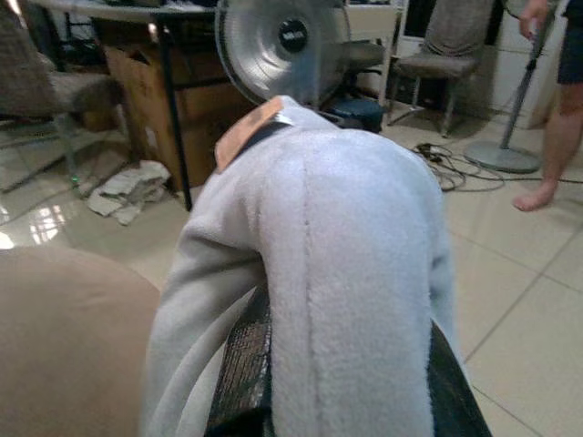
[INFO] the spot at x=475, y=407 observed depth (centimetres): 7
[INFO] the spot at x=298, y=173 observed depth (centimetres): 7
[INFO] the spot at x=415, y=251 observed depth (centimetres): 6
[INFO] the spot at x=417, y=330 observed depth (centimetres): 6
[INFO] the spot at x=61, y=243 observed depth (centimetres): 118
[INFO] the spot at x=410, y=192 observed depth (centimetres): 7
